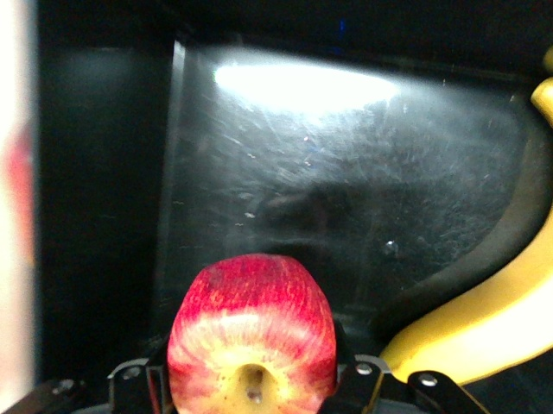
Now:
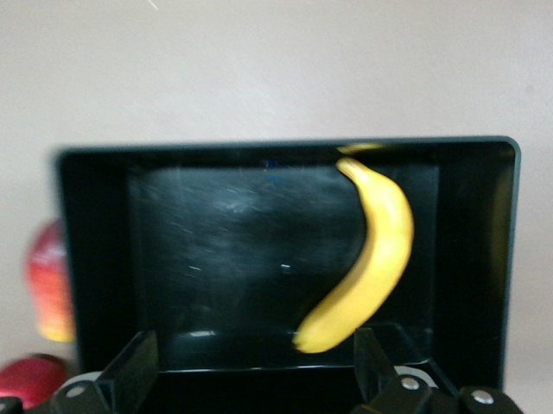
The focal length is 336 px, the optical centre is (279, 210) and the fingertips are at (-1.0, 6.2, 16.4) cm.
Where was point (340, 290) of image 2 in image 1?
[486, 300]
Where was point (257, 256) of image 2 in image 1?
[352, 219]
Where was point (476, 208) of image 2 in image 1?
out of view
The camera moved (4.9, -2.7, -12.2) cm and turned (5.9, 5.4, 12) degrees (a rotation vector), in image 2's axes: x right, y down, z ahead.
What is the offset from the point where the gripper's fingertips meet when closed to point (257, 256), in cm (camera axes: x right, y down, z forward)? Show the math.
Match in image 1: (352, 219)
Lens distortion: small
Without the rotation = (352, 219) rotated by (-5.9, -5.4, -12) degrees = (324, 241)
Parallax in x = 324 - 257 = 67 px
Pixels from centre = 324 - 279 = 45 px
Depth = (focal length · move right - pixels from centre · move ahead) / parallax = (336 · 4.9 - 45 · (-12.2)) / 67 = (1646.4 - (-549)) / 67 = 2195.4 / 67 = 32.8 cm
Right of the camera = (x - centre x) · depth / focal length = (257 - 279) · 32.8 / 336 = -2.1 cm
Down from the camera = (y - centre y) · depth / focal length = (256 - 210) · 32.8 / 336 = 4.5 cm
Offset = (right, down, depth) - fingertips = (-2.1, 4.5, 32.8) - (-1.0, 6.2, 16.4) = (-1.1, -1.7, 16.4) cm
Would closing now pinch that exact spot? no
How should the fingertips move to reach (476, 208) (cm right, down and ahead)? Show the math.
Match in image 1: out of view, so can't triangulate
Depth ≈ 27.7 cm
Right of the camera ≈ 16.4 cm
Down from the camera ≈ -0.2 cm
Offset = (right, down, depth) - fingertips = (16.4, -0.2, 27.7) - (-1.0, 6.2, 16.4) = (17.4, -6.4, 11.3) cm
Would closing now pinch that exact spot? no
